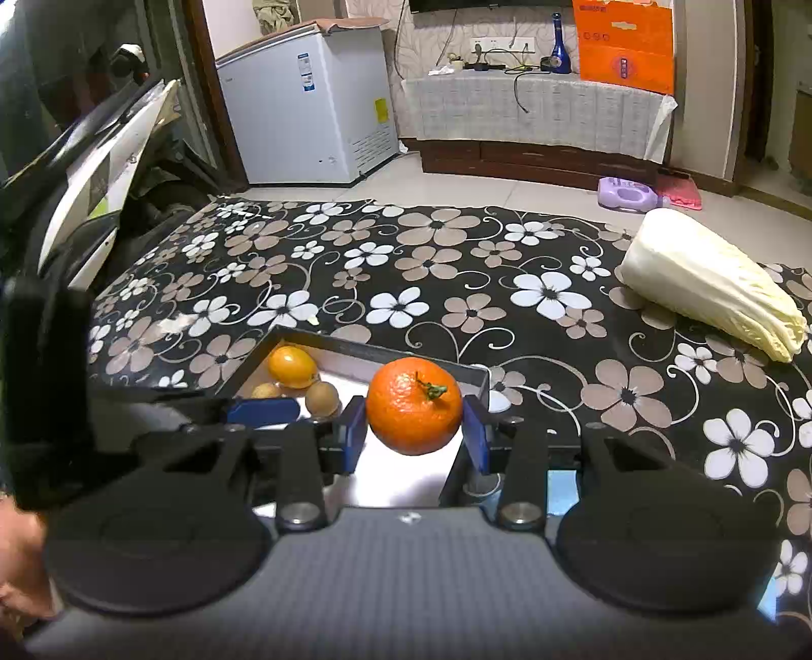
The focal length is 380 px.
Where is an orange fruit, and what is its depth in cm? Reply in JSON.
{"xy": [412, 397], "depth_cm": 12.8}
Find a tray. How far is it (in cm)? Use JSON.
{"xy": [387, 477], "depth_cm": 22.3}
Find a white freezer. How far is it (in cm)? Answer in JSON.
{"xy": [308, 104], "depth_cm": 160.8}
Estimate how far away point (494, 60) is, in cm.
163.8
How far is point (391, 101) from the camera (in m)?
1.978
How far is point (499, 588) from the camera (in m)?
0.041
